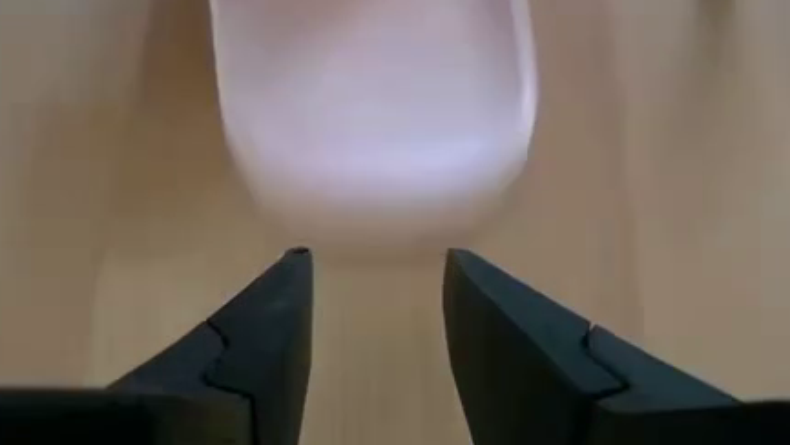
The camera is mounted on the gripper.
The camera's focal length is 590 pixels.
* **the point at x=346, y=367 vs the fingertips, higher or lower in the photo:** lower
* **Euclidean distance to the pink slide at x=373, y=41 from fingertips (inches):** 3.4
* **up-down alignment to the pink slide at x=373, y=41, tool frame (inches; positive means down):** -1.3
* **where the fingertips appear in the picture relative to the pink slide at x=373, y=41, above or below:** below
